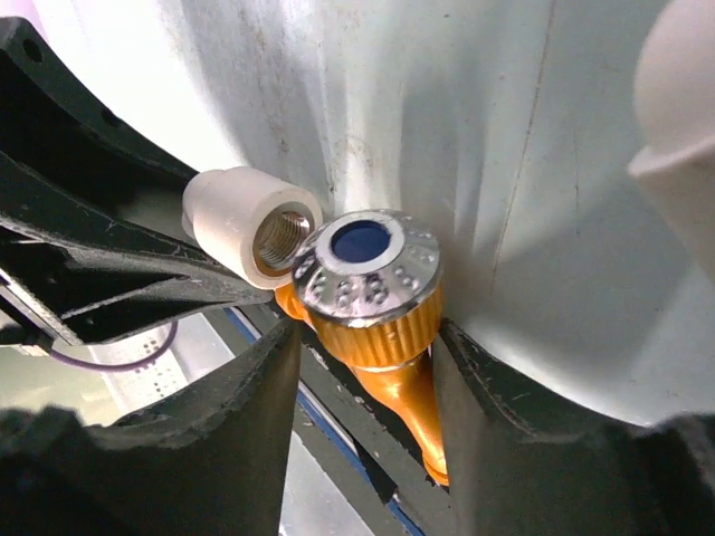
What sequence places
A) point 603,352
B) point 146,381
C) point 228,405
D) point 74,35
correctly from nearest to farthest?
point 228,405, point 603,352, point 74,35, point 146,381

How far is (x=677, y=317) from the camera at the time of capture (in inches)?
3.55

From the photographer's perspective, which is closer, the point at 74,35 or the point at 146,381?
the point at 74,35

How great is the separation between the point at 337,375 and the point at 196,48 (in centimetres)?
17.5

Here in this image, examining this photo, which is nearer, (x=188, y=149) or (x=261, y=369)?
(x=261, y=369)

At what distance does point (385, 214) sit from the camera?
13.2 cm

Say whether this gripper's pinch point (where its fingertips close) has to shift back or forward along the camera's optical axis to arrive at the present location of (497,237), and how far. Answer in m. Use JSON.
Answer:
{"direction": "back", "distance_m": 0.029}

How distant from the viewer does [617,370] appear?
0.107m

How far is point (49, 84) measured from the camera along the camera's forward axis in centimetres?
16.5

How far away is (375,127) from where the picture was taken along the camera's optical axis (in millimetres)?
143

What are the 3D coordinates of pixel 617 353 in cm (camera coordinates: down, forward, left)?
(1.9, 10.5, -5.8)

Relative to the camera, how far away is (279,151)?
20.1 centimetres

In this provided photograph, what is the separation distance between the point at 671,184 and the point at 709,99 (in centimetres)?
1.5

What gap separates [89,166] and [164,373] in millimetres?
706

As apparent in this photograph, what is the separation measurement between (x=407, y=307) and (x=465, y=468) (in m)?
0.039

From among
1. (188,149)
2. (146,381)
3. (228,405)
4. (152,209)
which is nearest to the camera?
(228,405)

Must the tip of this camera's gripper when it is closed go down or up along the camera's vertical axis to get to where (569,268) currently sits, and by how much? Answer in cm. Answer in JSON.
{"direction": "up", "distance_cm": 1.8}

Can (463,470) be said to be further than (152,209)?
No

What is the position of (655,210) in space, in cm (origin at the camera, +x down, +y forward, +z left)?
(-1.0, 8.5, -5.4)

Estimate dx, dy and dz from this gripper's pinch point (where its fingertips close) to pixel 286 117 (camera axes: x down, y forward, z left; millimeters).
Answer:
(-76, 36, 29)

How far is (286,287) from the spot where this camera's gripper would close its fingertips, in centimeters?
3.8

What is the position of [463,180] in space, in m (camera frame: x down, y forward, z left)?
(-0.022, 0.122, -0.027)

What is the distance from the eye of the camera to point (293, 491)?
1.533ft

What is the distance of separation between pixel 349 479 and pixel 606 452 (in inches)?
10.98

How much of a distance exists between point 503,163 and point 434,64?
1.16 inches

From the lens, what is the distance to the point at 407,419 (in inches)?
5.98

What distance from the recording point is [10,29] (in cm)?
15.6
